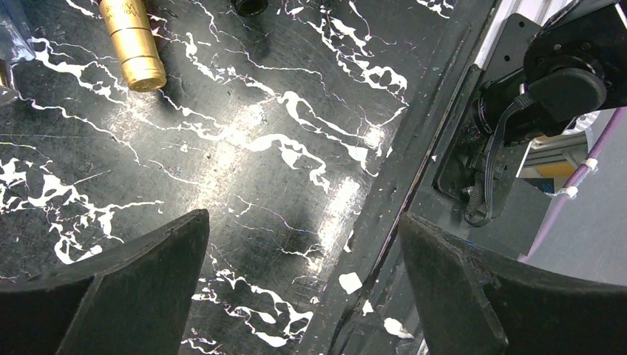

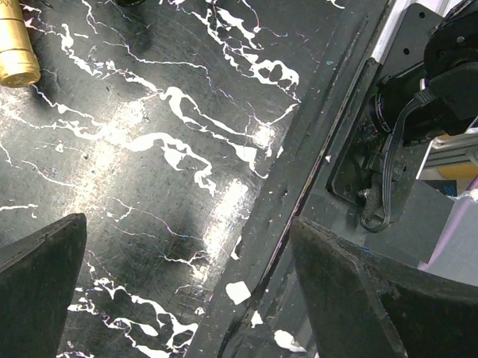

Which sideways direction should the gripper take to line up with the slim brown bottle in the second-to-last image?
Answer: left
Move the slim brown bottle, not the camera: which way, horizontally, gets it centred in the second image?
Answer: right
